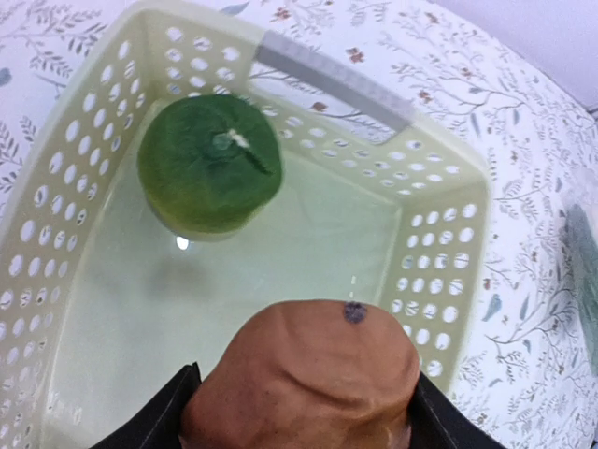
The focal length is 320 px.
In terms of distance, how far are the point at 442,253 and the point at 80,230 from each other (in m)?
0.20

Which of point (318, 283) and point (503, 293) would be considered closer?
point (318, 283)

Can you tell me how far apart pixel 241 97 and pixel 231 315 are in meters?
0.12

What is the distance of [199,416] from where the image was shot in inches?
2.51

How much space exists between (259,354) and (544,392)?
1.379 ft

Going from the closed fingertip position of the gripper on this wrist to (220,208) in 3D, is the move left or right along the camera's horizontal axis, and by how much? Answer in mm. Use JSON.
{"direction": "left", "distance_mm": 34}

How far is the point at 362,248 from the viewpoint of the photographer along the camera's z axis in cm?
21.4

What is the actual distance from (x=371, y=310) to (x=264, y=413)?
0.124 ft

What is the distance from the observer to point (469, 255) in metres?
0.15

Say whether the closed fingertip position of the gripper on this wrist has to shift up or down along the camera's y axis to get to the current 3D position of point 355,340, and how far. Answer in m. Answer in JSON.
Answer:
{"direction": "up", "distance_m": 0.023}

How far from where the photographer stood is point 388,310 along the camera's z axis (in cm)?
19.9

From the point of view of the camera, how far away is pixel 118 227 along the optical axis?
0.546 ft

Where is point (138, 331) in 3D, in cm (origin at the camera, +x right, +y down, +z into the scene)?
(-9.1, 6.4, 16.1)

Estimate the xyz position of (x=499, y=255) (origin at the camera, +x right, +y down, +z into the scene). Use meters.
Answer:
(0.196, 0.034, 0.263)

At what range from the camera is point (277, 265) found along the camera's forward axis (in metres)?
0.19

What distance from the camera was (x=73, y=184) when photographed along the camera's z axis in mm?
124

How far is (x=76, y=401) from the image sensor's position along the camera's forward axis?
0.459 feet

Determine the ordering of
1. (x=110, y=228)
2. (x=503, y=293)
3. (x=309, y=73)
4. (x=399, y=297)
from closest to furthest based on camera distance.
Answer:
(x=309, y=73)
(x=110, y=228)
(x=399, y=297)
(x=503, y=293)

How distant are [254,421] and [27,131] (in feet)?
0.73

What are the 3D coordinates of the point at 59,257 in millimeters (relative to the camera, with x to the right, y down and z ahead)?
(-119, 19, 129)

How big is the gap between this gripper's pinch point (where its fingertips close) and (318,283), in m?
0.11

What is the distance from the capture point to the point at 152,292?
16.8 cm

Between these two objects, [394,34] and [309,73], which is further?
[394,34]

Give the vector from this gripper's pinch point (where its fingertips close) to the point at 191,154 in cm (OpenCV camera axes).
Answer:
(-4.7, -8.1, 4.1)

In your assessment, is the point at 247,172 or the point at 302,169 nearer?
the point at 247,172

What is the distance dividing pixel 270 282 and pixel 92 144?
12.6cm

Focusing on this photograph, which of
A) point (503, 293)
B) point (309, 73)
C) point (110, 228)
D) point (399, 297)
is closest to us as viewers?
point (309, 73)
